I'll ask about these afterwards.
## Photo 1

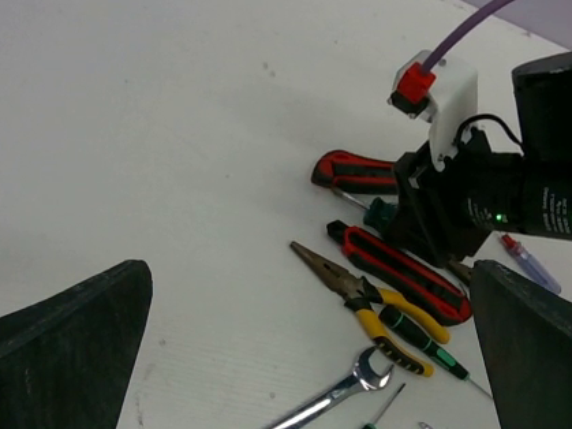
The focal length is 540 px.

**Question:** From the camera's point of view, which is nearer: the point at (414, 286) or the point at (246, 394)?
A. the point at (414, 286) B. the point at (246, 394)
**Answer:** B

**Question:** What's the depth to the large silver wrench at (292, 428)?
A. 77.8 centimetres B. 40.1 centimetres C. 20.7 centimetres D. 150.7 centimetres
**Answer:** B

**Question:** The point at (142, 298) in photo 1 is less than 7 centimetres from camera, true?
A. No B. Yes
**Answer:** A

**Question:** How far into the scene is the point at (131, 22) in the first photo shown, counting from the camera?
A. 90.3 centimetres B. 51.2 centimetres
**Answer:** B

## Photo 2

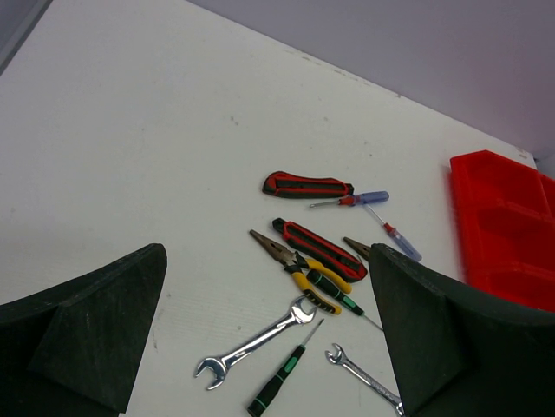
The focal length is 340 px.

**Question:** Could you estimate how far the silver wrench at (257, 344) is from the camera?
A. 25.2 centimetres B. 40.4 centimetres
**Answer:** B

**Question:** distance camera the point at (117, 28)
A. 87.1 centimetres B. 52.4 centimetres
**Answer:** B

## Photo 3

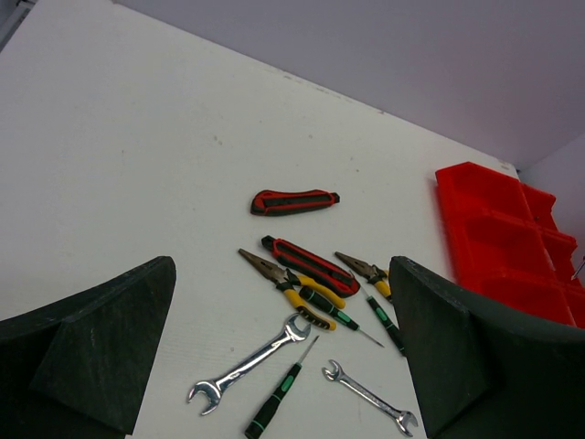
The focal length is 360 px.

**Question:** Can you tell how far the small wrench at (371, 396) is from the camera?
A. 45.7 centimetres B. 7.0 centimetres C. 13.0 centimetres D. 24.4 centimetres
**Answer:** A

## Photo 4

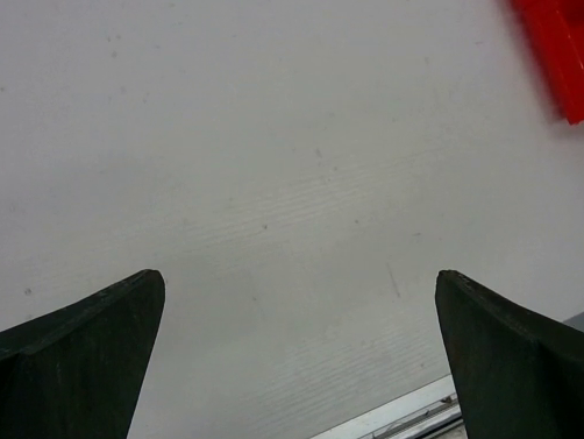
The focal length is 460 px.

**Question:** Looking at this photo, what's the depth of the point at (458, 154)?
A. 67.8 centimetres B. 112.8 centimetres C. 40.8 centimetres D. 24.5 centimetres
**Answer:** C

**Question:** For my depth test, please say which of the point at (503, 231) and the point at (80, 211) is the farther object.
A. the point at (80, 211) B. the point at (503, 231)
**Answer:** B

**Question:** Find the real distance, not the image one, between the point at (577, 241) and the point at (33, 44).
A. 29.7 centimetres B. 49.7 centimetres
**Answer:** B

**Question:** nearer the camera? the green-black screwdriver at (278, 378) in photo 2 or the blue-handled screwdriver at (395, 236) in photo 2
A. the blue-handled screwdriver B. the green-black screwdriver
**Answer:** B

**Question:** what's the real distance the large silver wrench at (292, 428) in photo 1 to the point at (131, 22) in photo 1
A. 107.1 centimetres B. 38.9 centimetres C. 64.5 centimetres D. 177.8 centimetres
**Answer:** B

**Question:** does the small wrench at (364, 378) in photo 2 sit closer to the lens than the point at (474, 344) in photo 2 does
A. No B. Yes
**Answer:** A

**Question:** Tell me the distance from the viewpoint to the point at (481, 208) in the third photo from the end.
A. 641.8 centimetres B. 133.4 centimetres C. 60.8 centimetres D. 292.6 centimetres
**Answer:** C

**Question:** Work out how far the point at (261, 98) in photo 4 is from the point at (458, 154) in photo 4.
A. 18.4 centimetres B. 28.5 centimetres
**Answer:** A

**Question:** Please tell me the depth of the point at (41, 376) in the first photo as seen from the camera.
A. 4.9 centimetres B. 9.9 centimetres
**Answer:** B

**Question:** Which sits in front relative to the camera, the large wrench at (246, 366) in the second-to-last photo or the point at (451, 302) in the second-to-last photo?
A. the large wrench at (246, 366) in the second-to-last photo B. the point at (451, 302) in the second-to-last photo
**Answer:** B

